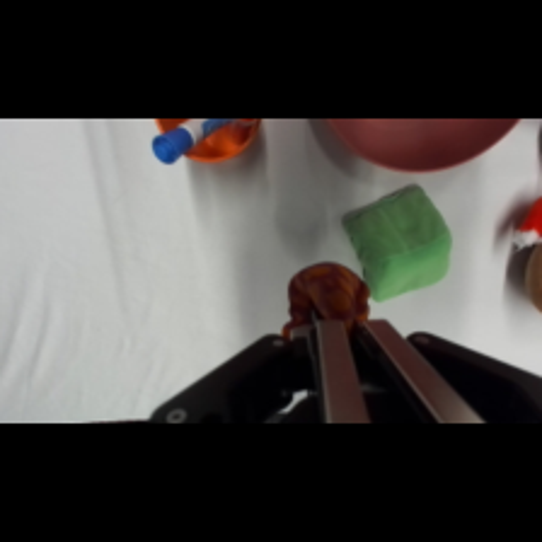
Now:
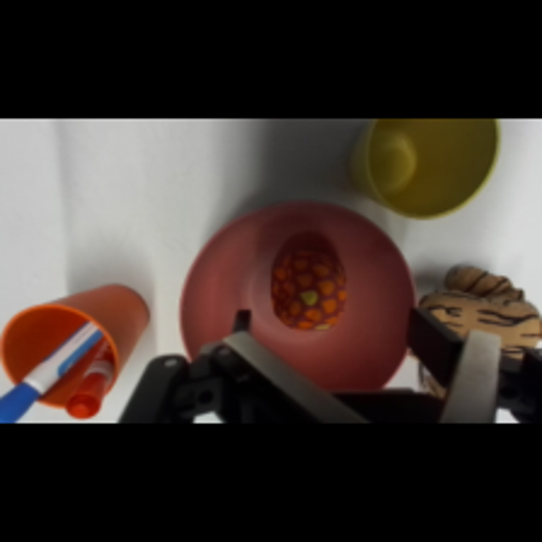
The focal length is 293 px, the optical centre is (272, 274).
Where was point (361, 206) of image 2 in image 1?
out of view
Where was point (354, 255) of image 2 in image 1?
out of view
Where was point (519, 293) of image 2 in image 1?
out of view
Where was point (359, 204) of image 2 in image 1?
out of view
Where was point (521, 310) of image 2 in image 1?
out of view
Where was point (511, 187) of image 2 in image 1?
out of view
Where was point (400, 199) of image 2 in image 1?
out of view
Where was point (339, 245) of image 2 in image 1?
out of view
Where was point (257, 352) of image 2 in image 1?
on the gripper
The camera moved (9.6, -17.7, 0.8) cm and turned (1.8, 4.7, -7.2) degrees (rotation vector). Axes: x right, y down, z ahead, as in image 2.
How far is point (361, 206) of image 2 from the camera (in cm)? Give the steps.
Same point in image 1: out of view, so can't triangulate
Estimated depth ≈ 25.5 cm
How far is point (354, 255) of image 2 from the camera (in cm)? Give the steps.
Same point in image 1: out of view, so can't triangulate
Estimated depth ≈ 24.5 cm
